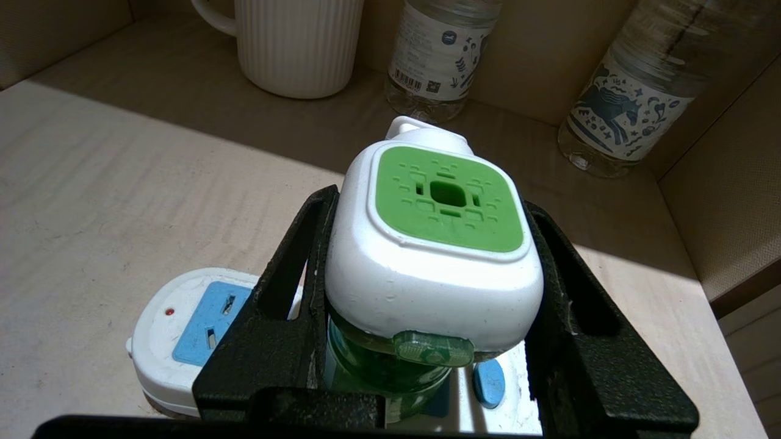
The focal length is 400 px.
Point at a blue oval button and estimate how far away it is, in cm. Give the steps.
Position in the image: (489, 384)
Opposite edges: (474, 386), (505, 381)
Span in pixels = sqrt((505 - 474)**2 + (386 - 381)**2) = 31 px
Real span ~ 1.4 cm
Distance = focal length * real span / span in pixels = 400 * 1.4 / 31 = 18.1 cm
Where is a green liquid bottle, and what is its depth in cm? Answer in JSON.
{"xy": [367, 366], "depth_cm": 9.9}
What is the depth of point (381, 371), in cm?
9.8
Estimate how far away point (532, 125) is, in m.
0.360
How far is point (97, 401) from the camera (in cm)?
14.9
